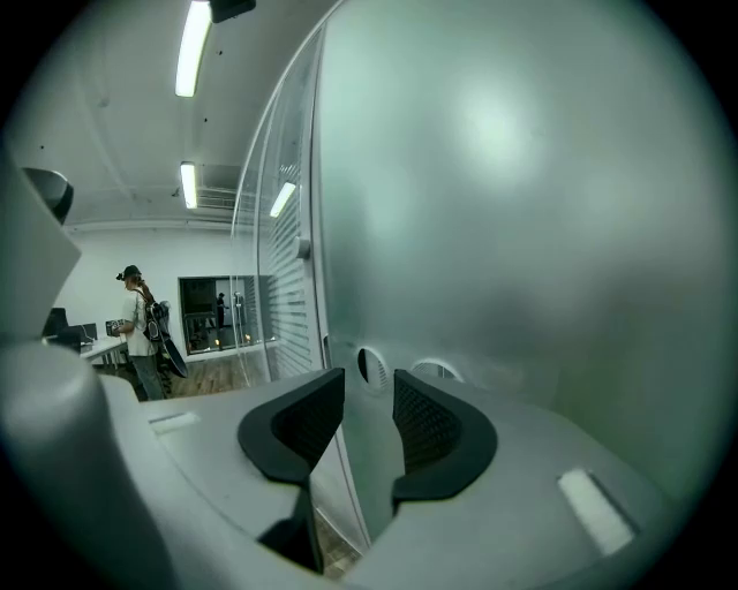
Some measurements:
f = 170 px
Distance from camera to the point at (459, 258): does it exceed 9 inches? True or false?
false
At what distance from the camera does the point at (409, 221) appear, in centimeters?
13.6
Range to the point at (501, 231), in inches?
3.5
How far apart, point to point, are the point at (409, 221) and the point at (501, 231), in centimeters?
6.9
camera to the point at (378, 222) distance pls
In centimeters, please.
16.0
